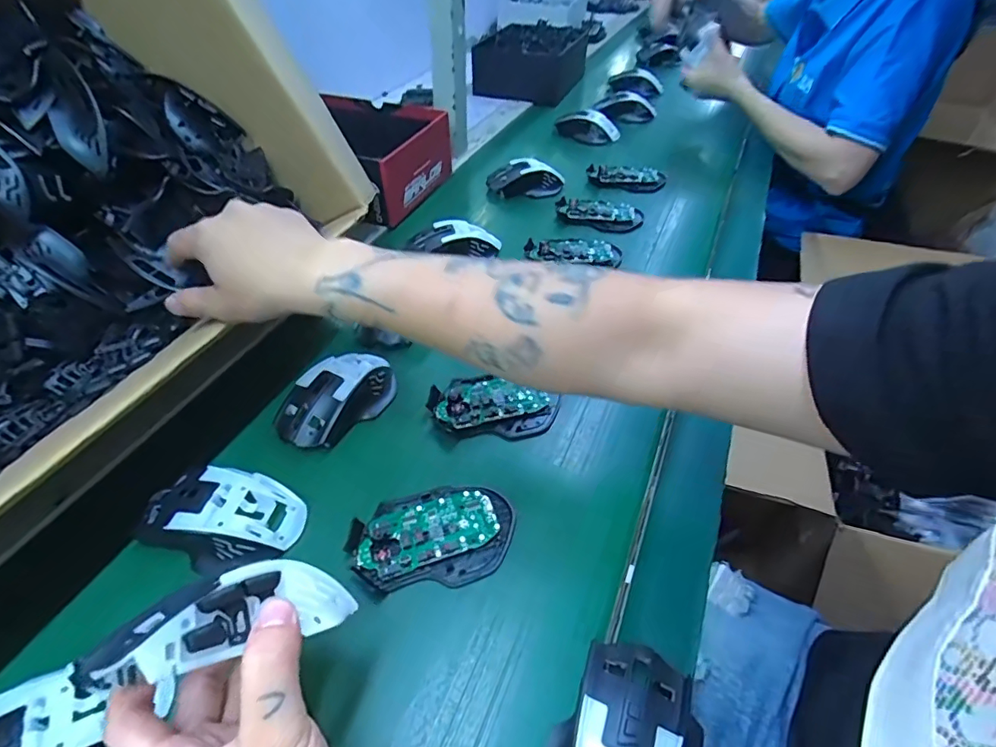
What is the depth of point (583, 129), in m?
0.87
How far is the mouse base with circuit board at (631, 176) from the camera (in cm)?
78.2
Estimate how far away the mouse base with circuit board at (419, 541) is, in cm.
37.4
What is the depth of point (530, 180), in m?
0.73
